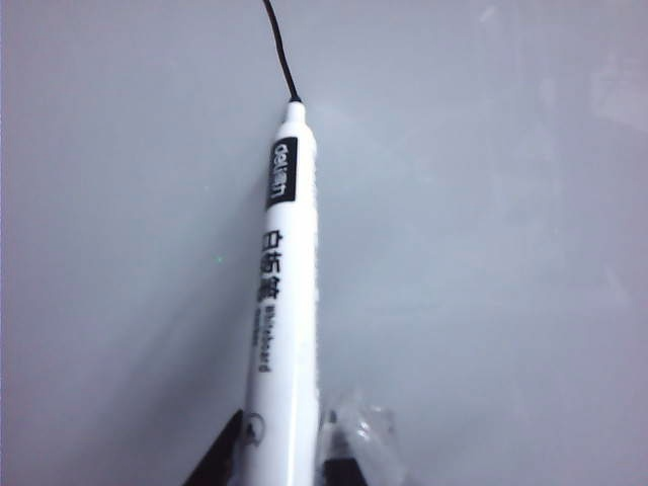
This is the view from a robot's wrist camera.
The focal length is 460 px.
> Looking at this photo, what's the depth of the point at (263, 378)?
9.1 centimetres
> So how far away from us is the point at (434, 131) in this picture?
15.1 centimetres
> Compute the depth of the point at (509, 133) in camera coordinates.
14.9 centimetres
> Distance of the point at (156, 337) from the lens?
16.4 centimetres
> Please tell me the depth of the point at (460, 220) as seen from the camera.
15.2 centimetres
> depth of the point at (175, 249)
16.2 centimetres
